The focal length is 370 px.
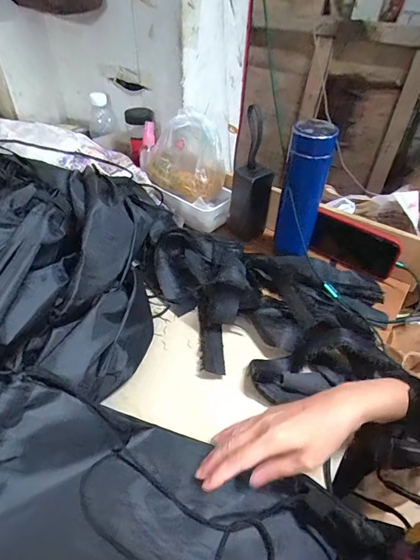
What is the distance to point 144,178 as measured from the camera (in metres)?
0.678

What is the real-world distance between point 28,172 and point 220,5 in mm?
433

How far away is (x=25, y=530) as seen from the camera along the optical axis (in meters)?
0.352

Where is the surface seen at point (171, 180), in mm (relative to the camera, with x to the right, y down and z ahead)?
(-67, -174, 646)

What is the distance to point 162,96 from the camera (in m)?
0.666

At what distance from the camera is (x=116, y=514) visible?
36.4 centimetres

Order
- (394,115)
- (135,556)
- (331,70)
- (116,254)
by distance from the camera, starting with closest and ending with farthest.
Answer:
(135,556)
(116,254)
(331,70)
(394,115)

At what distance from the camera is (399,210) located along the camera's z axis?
973mm

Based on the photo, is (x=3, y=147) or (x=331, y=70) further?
(x=331, y=70)

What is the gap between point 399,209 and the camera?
97.3 centimetres

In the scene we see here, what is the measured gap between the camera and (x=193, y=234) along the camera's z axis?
0.606m

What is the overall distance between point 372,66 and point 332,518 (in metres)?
1.238

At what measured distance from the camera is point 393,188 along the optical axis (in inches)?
77.07

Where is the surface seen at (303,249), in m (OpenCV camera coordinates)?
(0.160, -0.052, 0.633)

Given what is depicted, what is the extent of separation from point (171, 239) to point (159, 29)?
341 mm

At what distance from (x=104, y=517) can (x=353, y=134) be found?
5.261 feet

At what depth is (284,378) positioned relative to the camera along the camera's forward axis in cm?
47.3

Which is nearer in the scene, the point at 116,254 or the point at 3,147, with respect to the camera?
the point at 116,254

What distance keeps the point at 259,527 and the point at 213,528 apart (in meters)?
0.044

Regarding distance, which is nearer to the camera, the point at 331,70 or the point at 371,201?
the point at 371,201

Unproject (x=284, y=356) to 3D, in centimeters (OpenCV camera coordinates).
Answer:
(9.9, 10.2, 49.1)

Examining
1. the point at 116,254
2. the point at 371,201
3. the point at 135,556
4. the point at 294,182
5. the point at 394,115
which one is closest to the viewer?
the point at 135,556

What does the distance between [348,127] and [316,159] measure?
44.74 inches
